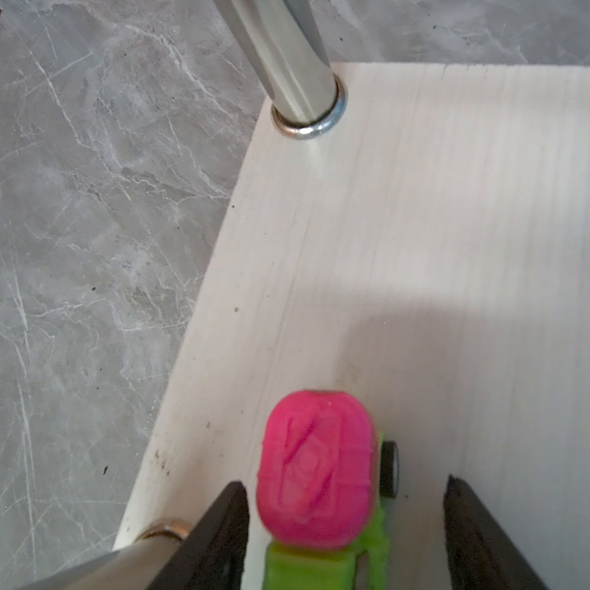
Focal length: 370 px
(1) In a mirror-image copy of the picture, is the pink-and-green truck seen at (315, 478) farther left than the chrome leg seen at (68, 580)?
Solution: yes
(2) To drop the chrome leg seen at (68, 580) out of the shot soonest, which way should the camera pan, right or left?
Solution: right
